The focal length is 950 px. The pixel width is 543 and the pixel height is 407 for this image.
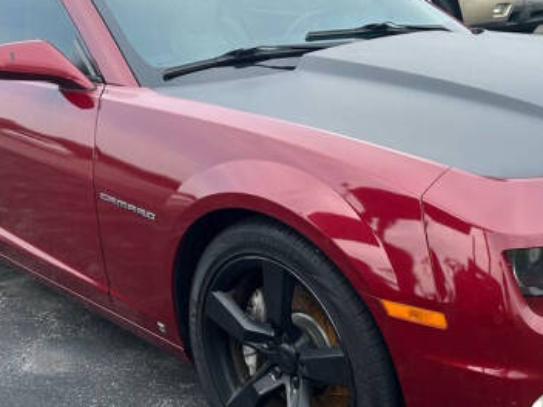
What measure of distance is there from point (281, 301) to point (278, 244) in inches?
7.3

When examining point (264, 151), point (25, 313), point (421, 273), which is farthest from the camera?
point (25, 313)

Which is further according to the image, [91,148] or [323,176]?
[91,148]

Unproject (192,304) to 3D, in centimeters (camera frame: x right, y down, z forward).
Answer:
(-24, 31, 291)

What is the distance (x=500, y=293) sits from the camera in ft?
6.95

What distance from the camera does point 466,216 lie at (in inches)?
85.1

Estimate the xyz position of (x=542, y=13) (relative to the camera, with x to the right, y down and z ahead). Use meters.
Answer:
(2.96, -2.08, 10.24)

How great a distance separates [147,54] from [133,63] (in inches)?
2.7

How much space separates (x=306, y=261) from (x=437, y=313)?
41cm

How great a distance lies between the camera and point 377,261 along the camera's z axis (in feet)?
7.46

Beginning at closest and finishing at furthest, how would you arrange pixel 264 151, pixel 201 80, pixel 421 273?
1. pixel 421 273
2. pixel 264 151
3. pixel 201 80

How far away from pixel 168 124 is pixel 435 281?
1102mm

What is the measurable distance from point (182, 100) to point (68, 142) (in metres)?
0.54

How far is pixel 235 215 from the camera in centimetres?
274

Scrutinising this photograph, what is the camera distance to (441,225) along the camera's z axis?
2191mm

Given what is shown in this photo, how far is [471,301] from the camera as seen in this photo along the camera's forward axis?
2137 millimetres

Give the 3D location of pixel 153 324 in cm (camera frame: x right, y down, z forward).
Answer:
(-39, 40, 318)

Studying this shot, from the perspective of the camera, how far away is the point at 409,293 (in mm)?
2221

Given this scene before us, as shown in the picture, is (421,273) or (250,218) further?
(250,218)

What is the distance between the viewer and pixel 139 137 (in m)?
3.00

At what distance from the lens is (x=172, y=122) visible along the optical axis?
292 cm

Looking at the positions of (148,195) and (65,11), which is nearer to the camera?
(148,195)

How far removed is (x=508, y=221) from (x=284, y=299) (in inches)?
28.7
